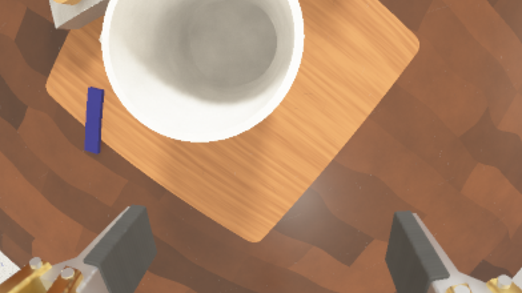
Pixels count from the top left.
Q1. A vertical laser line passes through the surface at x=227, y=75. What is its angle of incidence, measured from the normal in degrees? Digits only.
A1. 0

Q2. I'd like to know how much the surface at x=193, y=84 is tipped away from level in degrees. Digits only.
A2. 88

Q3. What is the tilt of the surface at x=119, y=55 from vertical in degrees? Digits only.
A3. 0

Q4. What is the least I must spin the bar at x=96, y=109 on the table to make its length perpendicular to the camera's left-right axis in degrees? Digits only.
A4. 9

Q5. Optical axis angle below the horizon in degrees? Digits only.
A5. 71

